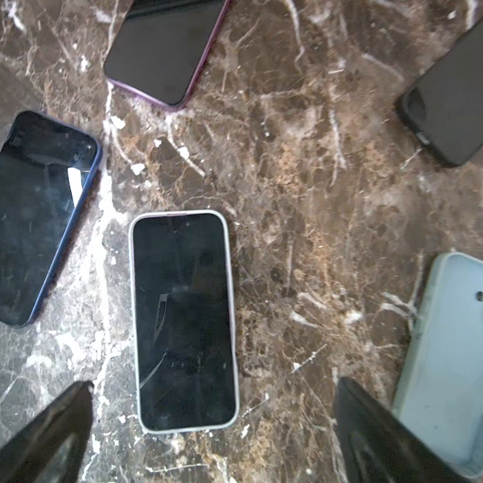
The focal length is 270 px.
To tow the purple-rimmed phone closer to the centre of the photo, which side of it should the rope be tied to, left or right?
right
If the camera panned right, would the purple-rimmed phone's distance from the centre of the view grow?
yes
